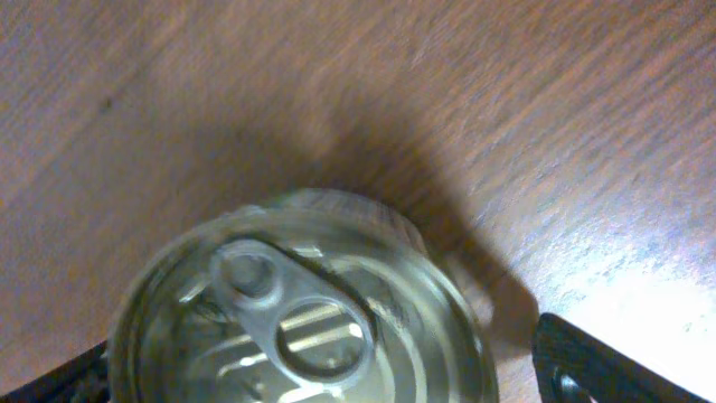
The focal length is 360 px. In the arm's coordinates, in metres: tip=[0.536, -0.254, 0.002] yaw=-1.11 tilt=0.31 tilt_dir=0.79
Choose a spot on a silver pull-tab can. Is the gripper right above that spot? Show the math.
Silver pull-tab can: at (294, 306)
Spot straight below the gripper: (353, 333)
Gap right in the picture ≈ -0.010 m
Gap up in the picture ≈ 0.015 m
Picture right, in the arm's axes = (cos(yaw), sin(yaw)) = (cos(-1.11), sin(-1.11)) = (0.445, -0.896)
Picture up, in the arm's axes = (-sin(yaw), cos(yaw)) = (0.896, 0.445)
Move = gap right × picture right + gap up × picture up = -0.010 × (0.445, -0.896) + 0.015 × (0.896, 0.445) = (0.009, 0.016) m
Goal = tip + move = (0.536, -0.254) + (0.009, 0.016) = (0.545, -0.238) m
Distance to move = √(0.009² + 0.016²) = 0.018 m
Lined up (within 0.02 m)? 0.018 < 0.02, so yes
